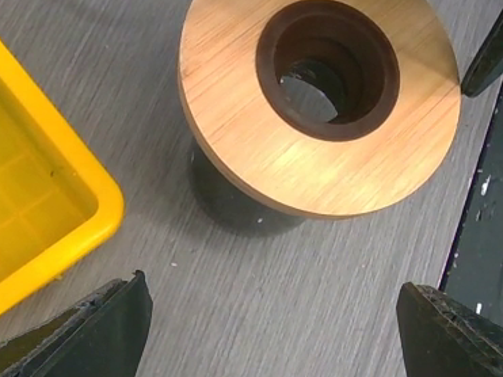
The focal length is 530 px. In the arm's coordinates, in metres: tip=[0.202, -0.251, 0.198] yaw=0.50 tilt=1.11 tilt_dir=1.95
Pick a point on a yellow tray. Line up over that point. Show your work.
Yellow tray: at (26, 198)
Going straight down, the gripper lands at: (201, 323)
Gap right in the image ≈ -0.104 m
Gap up in the image ≈ 0.068 m
Image right, in the arm's axes = (cos(yaw), sin(yaw)) = (cos(0.50), sin(0.50)) = (0.878, 0.479)
Image up, in the arm's axes = (-sin(yaw), cos(yaw)) = (-0.479, 0.878)
Move = gap right × image right + gap up × image up = -0.104 × (0.878, 0.479) + 0.068 × (-0.479, 0.878) = (-0.124, 0.010) m
New position = tip + move = (0.202, -0.251) + (-0.124, 0.010) = (0.078, -0.241) m
Distance to move = √((-0.124)² + 0.010²) = 0.124 m
Lined up already (within 0.02 m)? 0.124 ≥ 0.02, so no
